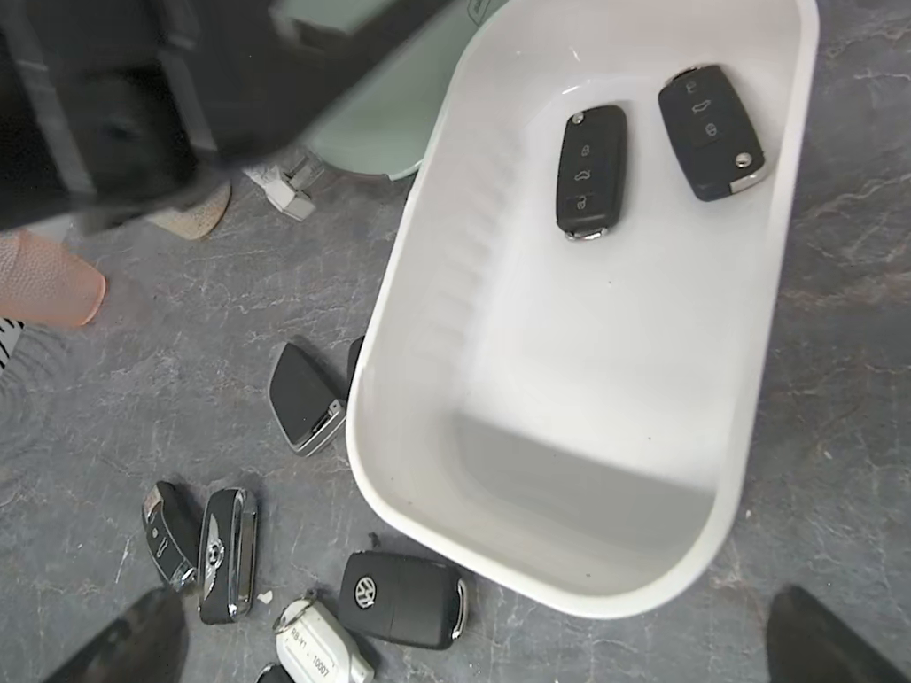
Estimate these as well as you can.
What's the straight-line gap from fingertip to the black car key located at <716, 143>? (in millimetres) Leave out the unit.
226
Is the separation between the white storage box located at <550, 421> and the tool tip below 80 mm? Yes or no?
no
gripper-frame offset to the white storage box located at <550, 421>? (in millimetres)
right 33, down 98 and forward 155
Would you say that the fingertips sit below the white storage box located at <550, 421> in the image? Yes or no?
yes
